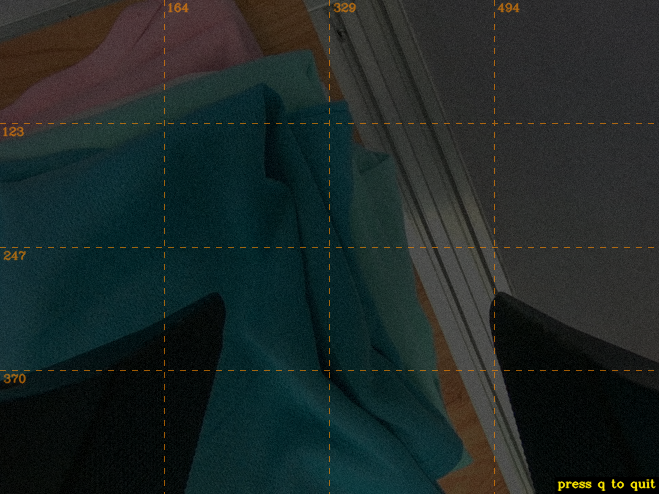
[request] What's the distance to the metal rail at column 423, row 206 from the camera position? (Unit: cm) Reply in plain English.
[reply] It's roughly 29.4 centimeters from the lens.
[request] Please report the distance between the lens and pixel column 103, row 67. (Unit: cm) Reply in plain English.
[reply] About 23.2 centimeters.
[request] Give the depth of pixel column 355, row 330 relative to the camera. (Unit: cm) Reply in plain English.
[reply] About 18.9 centimeters.
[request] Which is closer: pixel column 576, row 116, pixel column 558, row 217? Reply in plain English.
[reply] Pixel column 576, row 116 sits closer.
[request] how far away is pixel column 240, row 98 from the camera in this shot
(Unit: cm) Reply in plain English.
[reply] About 16.3 centimeters from the camera.
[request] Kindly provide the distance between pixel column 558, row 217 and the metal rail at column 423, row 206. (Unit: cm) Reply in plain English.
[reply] Just about 9.5 centimeters.
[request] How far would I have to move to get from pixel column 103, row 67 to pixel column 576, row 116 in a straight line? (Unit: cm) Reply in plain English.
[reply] 22.8 centimeters or so.
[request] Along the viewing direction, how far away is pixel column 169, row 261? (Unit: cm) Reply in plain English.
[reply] It's 17.3 centimeters away.
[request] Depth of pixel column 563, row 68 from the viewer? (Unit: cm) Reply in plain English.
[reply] It's roughly 17.3 centimeters from the lens.
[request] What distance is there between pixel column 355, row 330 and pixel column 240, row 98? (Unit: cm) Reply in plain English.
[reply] I'd say 10.3 centimeters.
